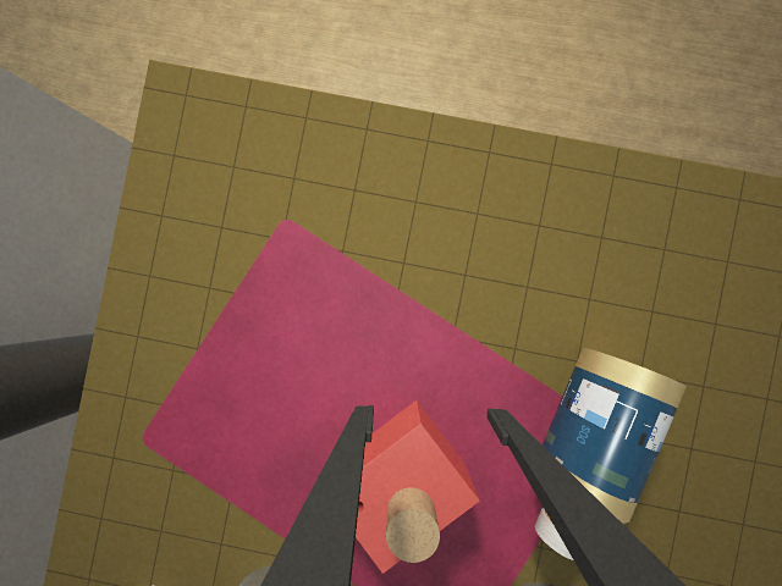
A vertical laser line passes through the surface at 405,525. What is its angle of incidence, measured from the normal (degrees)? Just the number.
0

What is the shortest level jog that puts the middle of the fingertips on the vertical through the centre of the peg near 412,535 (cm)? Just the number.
9

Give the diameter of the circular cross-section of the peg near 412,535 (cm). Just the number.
3

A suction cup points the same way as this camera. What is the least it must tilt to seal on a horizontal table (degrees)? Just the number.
1

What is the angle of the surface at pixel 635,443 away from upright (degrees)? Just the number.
87

